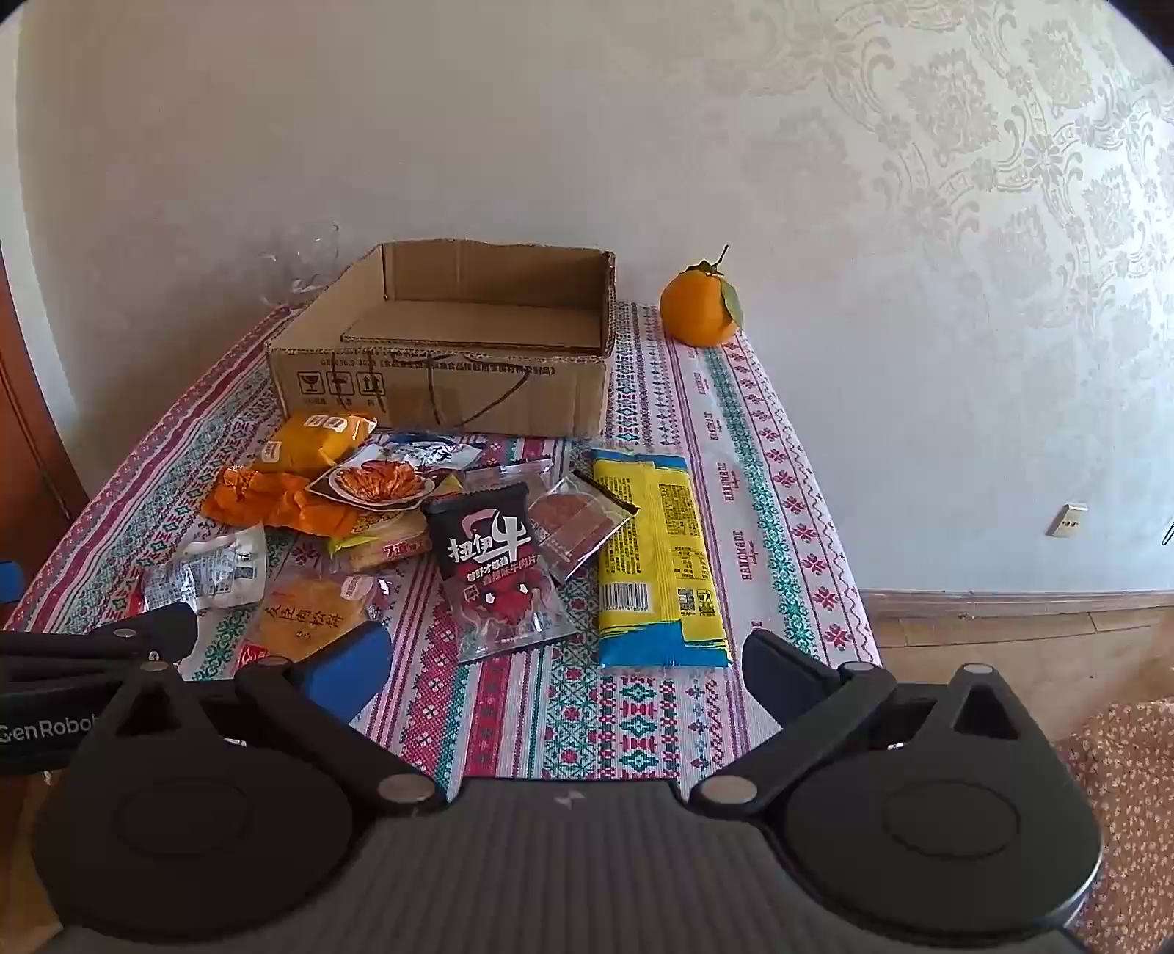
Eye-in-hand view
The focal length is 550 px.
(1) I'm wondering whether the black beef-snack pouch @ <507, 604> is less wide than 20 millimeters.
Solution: nope
